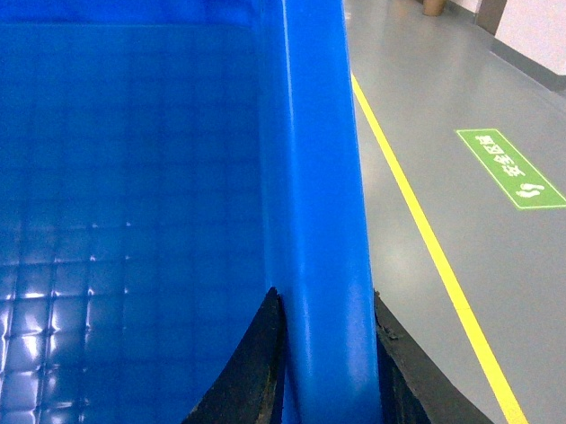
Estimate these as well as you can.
Prompt: How far away from the viewer does the spot at pixel [78, 198] sit? Round it.
Response: About 9 in.

Prompt: Compute the depth of the green floor sign located at [511, 168] in camera coordinates. Round it.
Response: About 75 in.

Prompt: Which is closer to the camera if you compare the spot at pixel [355, 257] and the spot at pixel [166, 154]?
Response: The spot at pixel [355, 257].

